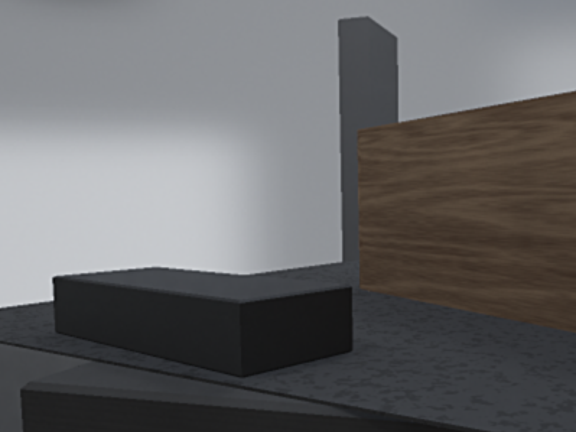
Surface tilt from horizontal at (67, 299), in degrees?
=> 90
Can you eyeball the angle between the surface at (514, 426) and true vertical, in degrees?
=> 90
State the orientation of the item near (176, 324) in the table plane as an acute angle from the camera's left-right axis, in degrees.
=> 48
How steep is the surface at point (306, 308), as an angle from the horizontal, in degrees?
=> 90
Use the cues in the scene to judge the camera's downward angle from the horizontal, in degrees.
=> 1
